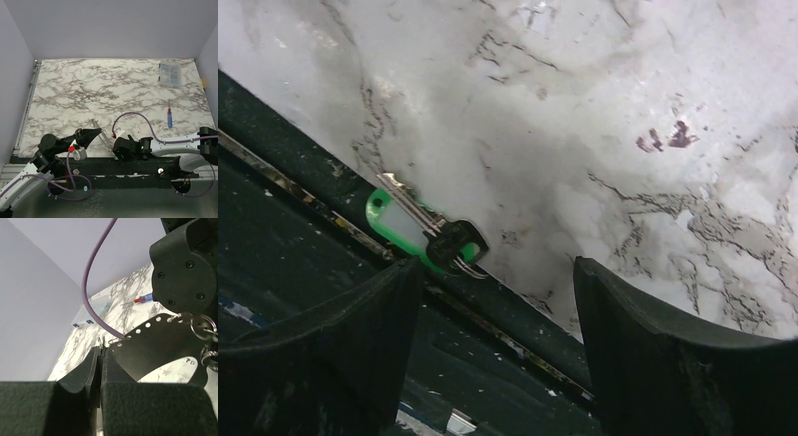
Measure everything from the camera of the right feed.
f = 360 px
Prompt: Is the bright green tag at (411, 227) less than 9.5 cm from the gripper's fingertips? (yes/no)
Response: yes

